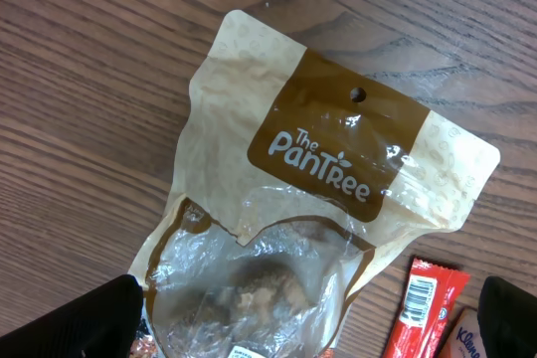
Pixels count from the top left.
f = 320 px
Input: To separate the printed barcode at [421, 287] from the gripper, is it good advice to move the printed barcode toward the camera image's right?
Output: Yes
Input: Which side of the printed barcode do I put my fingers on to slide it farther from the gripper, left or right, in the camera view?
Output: Left
